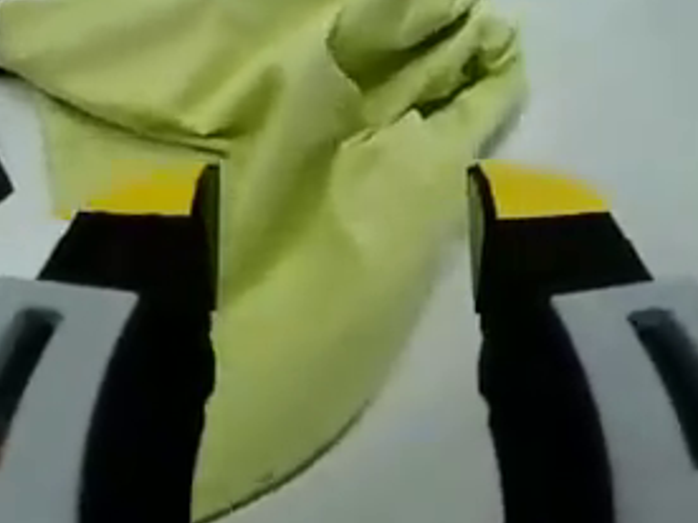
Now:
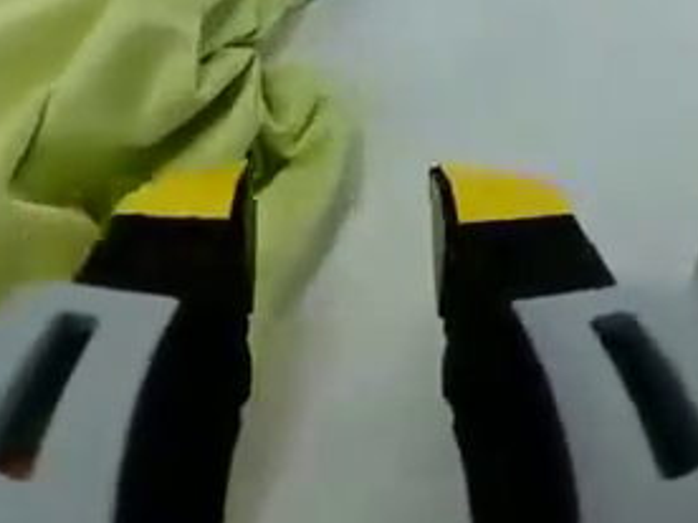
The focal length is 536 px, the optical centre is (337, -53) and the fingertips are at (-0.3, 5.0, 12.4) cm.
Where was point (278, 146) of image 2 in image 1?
[485, 61]
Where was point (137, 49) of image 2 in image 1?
out of view
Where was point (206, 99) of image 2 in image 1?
[450, 19]
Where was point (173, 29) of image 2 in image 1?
out of view
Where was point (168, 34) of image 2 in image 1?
out of view
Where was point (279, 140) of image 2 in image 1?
[487, 56]
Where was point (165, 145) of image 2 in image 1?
[415, 49]
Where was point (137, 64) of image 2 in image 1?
out of view
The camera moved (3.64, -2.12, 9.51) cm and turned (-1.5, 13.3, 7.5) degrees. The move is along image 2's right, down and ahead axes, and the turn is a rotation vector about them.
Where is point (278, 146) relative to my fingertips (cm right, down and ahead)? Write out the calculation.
Match in image 1: (485, 61)
Lens distortion: small
Corrected for the turn = (485, 61) rotated by (1.5, -13.3, -7.5) degrees = (369, 31)
Parallax in y = 31 - 146 = -115 px
Pixels from centre = 31 - (-53) = 84 px
Depth = (focal length * move down - pixels from centre * move ahead) / parallax = (536 * (-2.12) - 84 * 9.51) / (-115) = (-1136.32 - 798.84) / (-115) = -1935.16 / (-115) = 16.8 cm
Right of the camera: about -2.0 cm
Down from the camera: about 6.7 cm
Offset = (right, down, depth) - fingertips = (-2.0, 6.7, 16.8) - (-0.3, 5.0, 12.4) = (-1.7, 1.7, 4.4) cm
If I closed now, would that point be between the fingertips? no
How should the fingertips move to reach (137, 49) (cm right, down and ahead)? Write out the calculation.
Match in image 1: out of view, so can't triangulate
Estimated depth: about 16.1 cm
Right of the camera: about -6.4 cm
Down from the camera: about 3.3 cm
Offset = (right, down, depth) - fingertips = (-6.4, 3.3, 16.1) - (-0.3, 5.0, 12.4) = (-6.1, -1.7, 3.7) cm
If I closed now, would that point be between the fingertips? no
